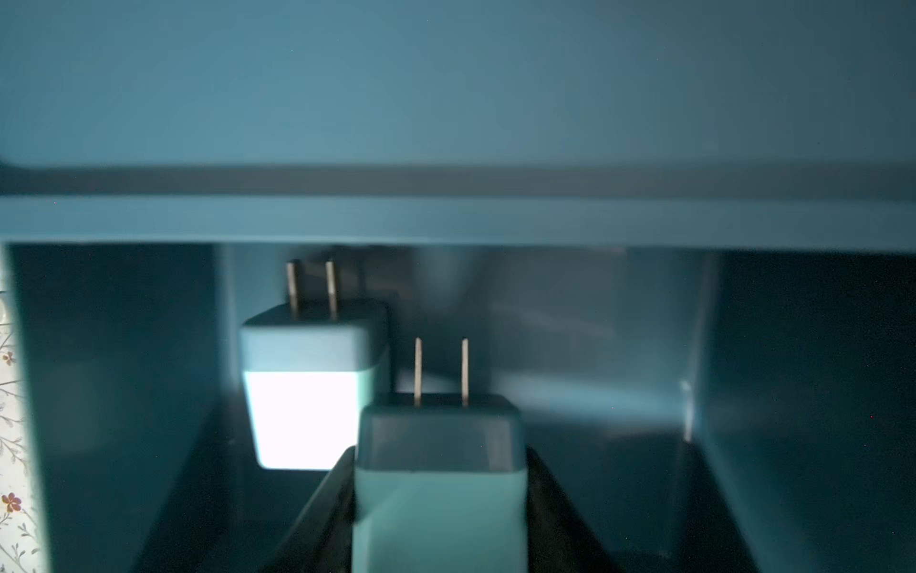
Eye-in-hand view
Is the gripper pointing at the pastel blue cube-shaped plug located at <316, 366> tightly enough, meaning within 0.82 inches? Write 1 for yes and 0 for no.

0

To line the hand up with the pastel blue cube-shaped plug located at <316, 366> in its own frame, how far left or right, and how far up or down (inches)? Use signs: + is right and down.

(-1.5, -1.0)

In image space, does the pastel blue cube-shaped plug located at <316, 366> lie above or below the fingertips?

above

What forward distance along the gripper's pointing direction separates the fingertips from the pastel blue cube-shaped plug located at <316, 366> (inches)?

0.4

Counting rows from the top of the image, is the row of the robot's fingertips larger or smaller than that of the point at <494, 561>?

smaller

